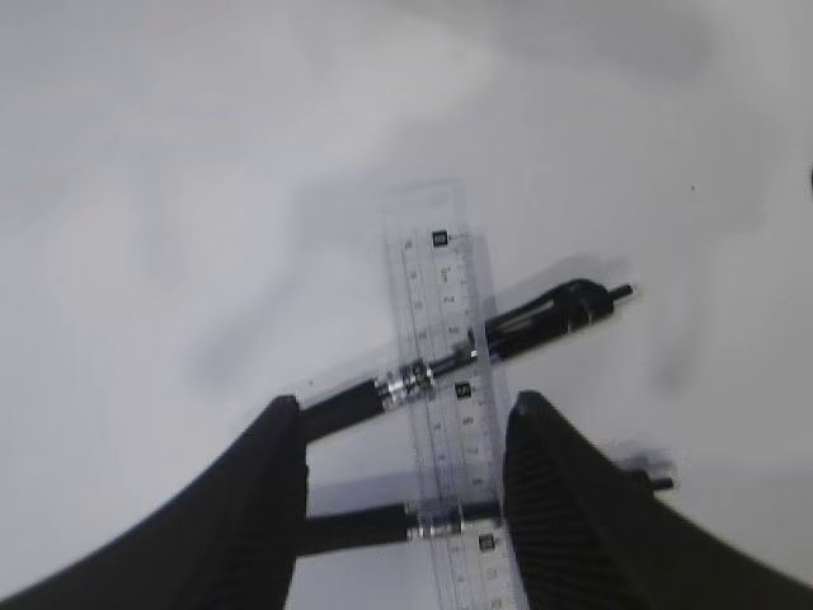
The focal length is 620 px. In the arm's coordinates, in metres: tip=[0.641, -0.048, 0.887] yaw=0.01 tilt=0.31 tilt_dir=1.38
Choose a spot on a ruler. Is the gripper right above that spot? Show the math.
Ruler: pixel (455, 431)
Where the gripper would land: (380, 319)
Error right in the image ≈ 0.026 m
Error up in the image ≈ -0.039 m
Image right, in the arm's axes = (cos(yaw), sin(yaw)) = (cos(0.01), sin(0.01)) = (1.000, 0.010)
Image up, in the arm's axes = (-sin(yaw), cos(yaw)) = (-0.010, 1.000)
Move = error right × image right + error up × image up = 0.026 × (1.000, 0.010) + (-0.039) × (-0.010, 1.000) = (0.026, -0.039) m
Goal = tip + move = (0.641, -0.048) + (0.026, -0.039) = (0.667, -0.087) m
Distance to move = √(0.026² + (-0.039)²) = 0.047 m
Lined up (within 0.02 m)? 0.047 ≥ 0.02, so no
